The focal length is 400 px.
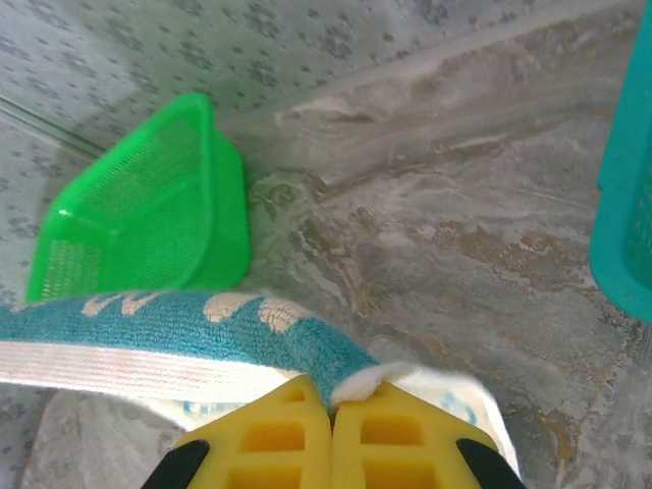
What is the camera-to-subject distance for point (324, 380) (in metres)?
0.080

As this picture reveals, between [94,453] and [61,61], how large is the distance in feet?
1.762

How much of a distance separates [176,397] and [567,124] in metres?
0.348

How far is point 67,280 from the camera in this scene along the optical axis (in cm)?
59.2

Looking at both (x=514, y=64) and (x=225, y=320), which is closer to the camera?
(x=225, y=320)

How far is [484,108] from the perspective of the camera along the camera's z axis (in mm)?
369

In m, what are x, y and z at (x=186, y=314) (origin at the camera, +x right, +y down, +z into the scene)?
(-0.039, 0.019, 0.111)

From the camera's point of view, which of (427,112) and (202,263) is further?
(427,112)

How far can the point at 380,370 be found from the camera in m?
0.079

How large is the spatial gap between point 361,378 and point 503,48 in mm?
403

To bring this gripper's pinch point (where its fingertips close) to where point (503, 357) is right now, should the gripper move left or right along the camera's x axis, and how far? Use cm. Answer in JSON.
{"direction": "right", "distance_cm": 13.0}

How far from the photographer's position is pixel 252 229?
49.0 centimetres

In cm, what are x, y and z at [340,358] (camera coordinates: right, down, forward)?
(0.3, 2.3, 8.1)

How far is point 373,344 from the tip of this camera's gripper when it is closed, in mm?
270

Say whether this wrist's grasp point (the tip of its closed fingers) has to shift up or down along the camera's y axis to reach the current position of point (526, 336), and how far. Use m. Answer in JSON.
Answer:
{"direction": "down", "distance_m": 0.032}

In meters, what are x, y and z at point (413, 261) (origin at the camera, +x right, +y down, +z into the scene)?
(0.077, 0.015, 0.359)

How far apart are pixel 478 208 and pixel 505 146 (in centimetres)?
6.1

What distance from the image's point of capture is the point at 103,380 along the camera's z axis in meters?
0.116

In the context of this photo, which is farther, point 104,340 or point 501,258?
point 501,258

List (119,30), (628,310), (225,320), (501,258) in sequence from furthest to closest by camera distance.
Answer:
(119,30), (501,258), (628,310), (225,320)

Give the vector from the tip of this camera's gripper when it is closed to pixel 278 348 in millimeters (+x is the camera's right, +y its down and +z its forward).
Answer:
(-13, -11, 1)

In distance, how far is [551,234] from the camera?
0.302m

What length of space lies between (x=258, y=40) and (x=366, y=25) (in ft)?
0.428

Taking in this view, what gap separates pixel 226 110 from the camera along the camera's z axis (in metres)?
0.609

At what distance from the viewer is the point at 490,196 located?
33.9cm

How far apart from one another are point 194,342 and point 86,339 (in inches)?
1.70

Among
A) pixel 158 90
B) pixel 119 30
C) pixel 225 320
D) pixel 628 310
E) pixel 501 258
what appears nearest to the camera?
pixel 225 320
